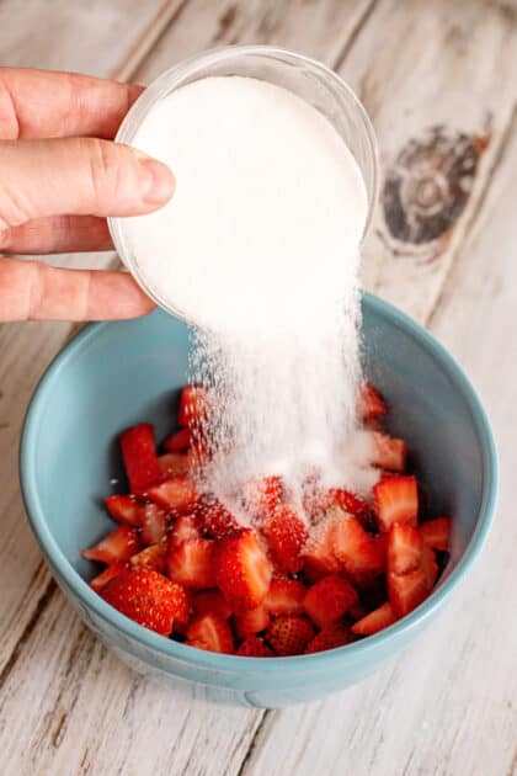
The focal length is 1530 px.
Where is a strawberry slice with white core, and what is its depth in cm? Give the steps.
Position in the image: (243, 570)
Endpoints: (240, 535), (245, 609)
Span in pixels = sqrt((245 - 240)**2 + (609 - 535)**2) = 74 px
True span ~ 2.5 cm
Depth = focal length * true span / span in pixels = 1530 * 2.5 / 74 = 51.7 cm
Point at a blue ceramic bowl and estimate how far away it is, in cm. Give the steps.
Position in the image: (149, 392)
Endpoints: (24, 480), (492, 492)
Span in pixels = sqrt((492 - 24)**2 + (492 - 480)**2) = 468 px
True span ~ 16.3 cm
Depth = focal length * true span / span in pixels = 1530 * 16.3 / 468 = 53.3 cm
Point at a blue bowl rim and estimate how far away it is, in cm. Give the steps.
Position in the image: (271, 663)
Endpoints: (38, 541), (496, 500)
Span in pixels = sqrt((496 - 38)**2 + (541 - 500)**2) = 460 px
True span ~ 14.2 cm
Depth = focal length * true span / span in pixels = 1530 * 14.2 / 460 = 47.2 cm
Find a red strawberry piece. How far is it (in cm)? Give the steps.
Position in the image: (147, 599)
Endpoints: (108, 583), (182, 614)
Span in pixels = sqrt((182 - 108)**2 + (614 - 583)**2) = 80 px
True span ~ 2.6 cm
Depth = focal length * true span / span in pixels = 1530 * 2.6 / 80 = 49.7 cm
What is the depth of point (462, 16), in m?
0.720
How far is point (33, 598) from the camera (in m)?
0.536
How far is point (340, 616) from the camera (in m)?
0.511
